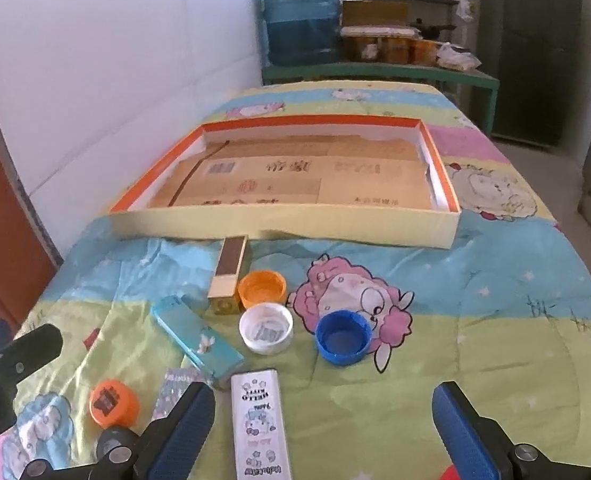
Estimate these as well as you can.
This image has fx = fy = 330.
[request] From where the camera is, is the point at (500, 61) the more distant one compared to the point at (407, 170)? (yes/no)
[reply] yes
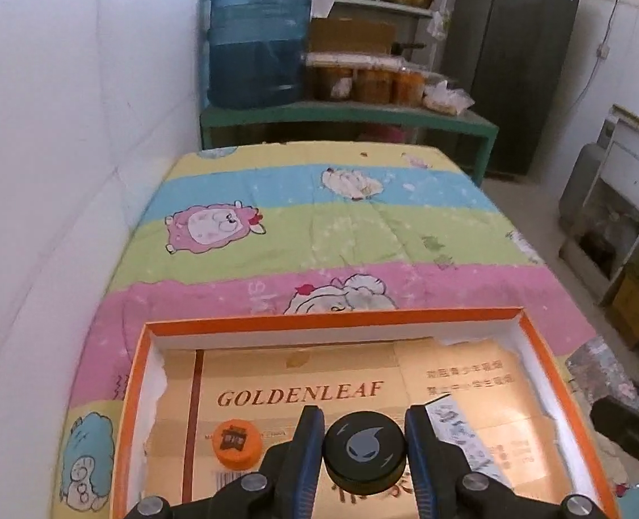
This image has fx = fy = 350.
[request] From where the camera is, is the point at (110, 275) the more distant one compared to the point at (504, 180)? (yes/no)
[reply] no
